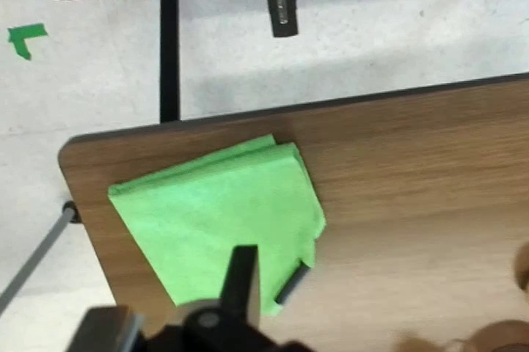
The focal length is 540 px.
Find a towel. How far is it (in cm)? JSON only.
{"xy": [215, 226], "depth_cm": 44.3}
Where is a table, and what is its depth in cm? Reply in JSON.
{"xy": [433, 158], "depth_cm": 42.9}
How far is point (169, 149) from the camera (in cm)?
42.2
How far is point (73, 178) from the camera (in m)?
0.43
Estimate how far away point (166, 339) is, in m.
0.12
